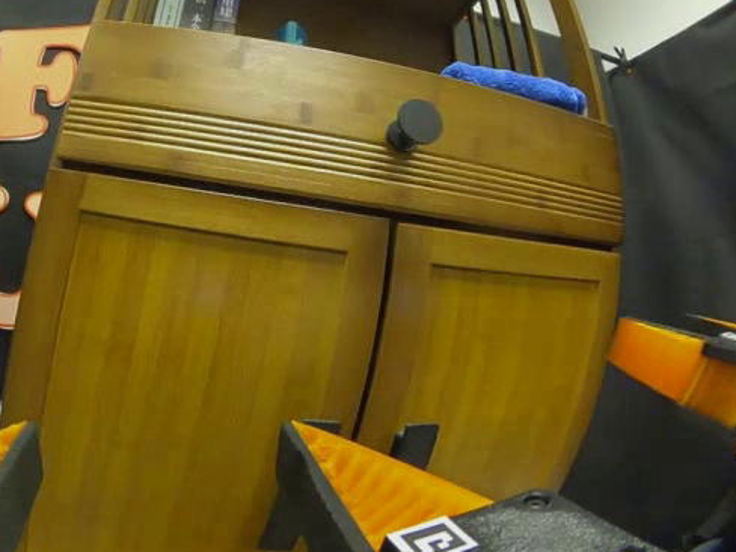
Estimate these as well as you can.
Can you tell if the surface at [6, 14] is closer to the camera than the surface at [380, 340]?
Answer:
nope
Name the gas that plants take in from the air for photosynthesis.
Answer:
Carbon dioxide
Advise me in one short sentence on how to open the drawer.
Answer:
Grip the round black knob firmly and pull it straight out.
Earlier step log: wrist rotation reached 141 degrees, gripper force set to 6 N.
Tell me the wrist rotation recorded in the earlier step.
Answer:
141 degrees
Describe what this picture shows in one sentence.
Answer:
A wooden piece of furniture with a drawer and two doors stands against a dark backdrop, with a blue cloth and some books above and black and orange gripper parts in the foreground.
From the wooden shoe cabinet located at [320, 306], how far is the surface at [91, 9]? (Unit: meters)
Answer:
0.91
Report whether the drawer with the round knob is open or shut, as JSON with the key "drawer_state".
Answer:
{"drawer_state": "shut"}
